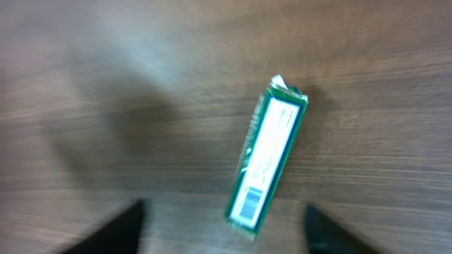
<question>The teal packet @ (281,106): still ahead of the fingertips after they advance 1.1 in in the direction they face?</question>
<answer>Yes.</answer>
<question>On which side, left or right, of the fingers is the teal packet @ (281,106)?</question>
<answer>Right.</answer>
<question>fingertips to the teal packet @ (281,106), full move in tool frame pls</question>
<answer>1.4 in to the right; 1.0 in up; 2.3 in forward.</answer>
